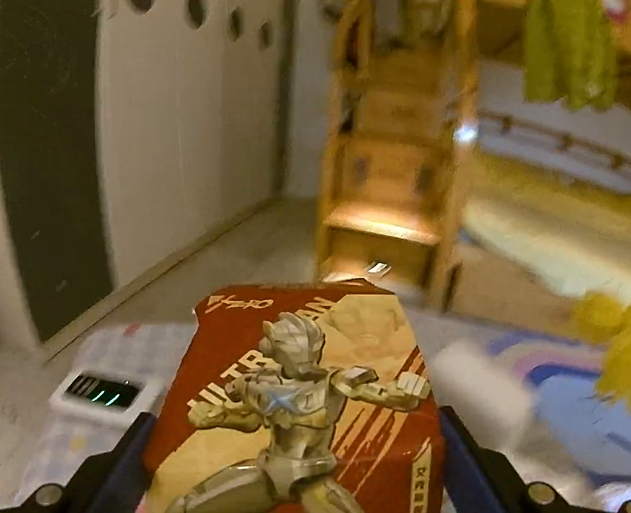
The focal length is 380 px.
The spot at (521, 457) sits 25.3 cm from the camera.
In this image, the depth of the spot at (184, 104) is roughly 141.4 cm.
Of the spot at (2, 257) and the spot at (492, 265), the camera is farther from the spot at (492, 265).
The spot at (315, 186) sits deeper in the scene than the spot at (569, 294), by 161.2 cm.
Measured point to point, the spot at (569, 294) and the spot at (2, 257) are 180.8 cm apart.
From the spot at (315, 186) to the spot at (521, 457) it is 261.7 cm.
